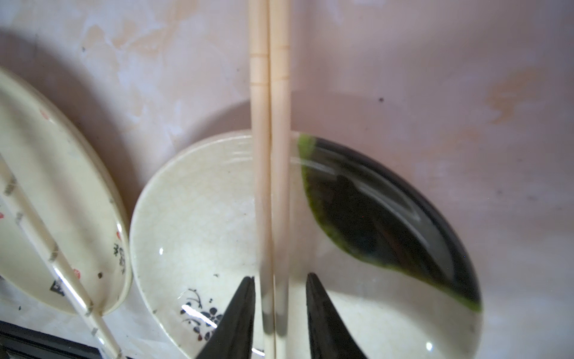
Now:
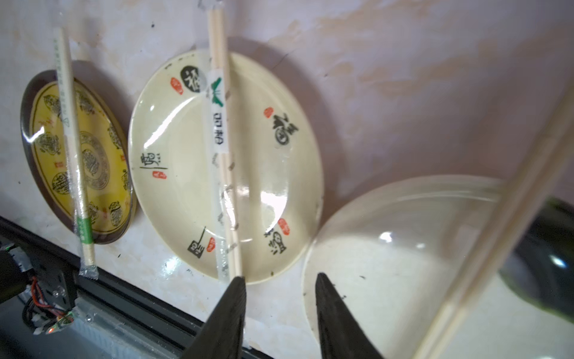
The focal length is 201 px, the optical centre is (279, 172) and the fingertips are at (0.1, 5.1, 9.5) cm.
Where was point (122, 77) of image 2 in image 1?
out of view
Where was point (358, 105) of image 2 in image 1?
[129, 77]
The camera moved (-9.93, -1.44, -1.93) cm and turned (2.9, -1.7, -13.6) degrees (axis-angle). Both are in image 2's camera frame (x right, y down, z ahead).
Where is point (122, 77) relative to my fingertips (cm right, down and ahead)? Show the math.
Match in image 1: out of view, so can't triangulate
Depth by eye ~ 16.6 cm
Right of the camera ~ -13.0 cm
Down from the camera ~ -7.3 cm
From the fingertips = (right, down, depth) - fingertips = (-13.0, -7.3, 16.6) - (0.1, 5.1, 9.5) = (-13.1, -12.4, 7.1) cm
Is that point where the fingertips would close? no
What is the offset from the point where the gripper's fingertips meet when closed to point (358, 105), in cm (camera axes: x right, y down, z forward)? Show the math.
Match in image 1: (129, 77)
Lens distortion: small
With the camera's turn undone = (129, 77) rotated by (-2.9, 1.7, 13.6) degrees = (166, 61)
Parallax in x = 166 - 358 = -192 px
Pixels from centre = 166 - 279 = -113 px
Depth = (focal length * move right - pixels from centre * move ahead) / parallax = (201 * (-9.93) - (-113) * (-1.93)) / (-192) = (-1995.93 - 218.09) / (-192) = -2214.02 / (-192) = 11.5 cm
Right of the camera ~ 4.6 cm
Down from the camera ~ -3.6 cm
From the fingertips = (right, down, depth) - fingertips = (4.6, -3.6, 11.5) - (0.1, 5.1, 9.5) = (4.5, -8.7, 2.0) cm
Is that point where the fingertips would close? no
